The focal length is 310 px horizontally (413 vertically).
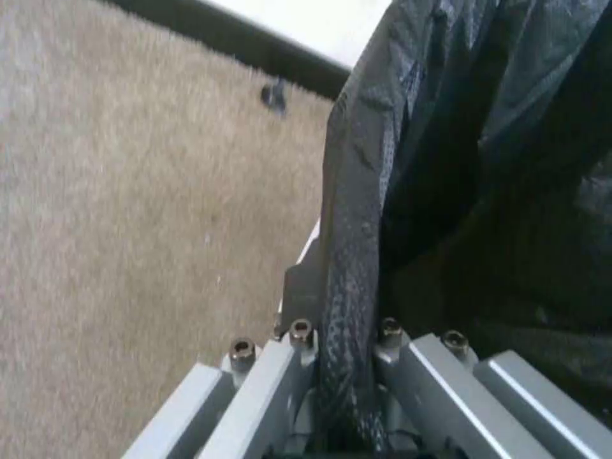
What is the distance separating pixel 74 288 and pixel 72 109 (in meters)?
0.169

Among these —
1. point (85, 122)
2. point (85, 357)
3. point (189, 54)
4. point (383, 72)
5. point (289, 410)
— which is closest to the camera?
point (289, 410)

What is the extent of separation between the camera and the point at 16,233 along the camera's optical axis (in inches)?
12.44

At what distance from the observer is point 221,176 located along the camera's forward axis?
0.416 metres

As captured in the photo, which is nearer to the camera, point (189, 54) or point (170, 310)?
point (170, 310)

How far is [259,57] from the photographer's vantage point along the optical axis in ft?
1.530

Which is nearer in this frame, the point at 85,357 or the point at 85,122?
the point at 85,357

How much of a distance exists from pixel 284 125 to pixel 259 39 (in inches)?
3.87

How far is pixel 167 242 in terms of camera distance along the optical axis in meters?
0.369

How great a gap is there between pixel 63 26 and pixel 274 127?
0.287m

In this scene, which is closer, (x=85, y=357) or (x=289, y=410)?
(x=289, y=410)

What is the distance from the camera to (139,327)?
333mm

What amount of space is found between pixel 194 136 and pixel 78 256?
173mm

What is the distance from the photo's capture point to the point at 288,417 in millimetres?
86

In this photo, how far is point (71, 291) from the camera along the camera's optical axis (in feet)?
1.042

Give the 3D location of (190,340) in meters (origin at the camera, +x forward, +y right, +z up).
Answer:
(0.350, -0.129, -0.091)

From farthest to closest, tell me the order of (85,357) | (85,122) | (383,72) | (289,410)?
(85,122) > (85,357) > (383,72) > (289,410)

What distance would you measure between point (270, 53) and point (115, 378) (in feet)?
1.227

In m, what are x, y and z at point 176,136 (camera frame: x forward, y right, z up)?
(0.408, -0.169, 0.095)

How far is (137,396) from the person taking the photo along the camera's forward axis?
12.32 inches

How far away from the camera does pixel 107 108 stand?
38.6 centimetres

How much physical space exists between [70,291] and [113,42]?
257 mm

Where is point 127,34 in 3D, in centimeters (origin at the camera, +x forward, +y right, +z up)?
(42.3, -24.4, 20.4)
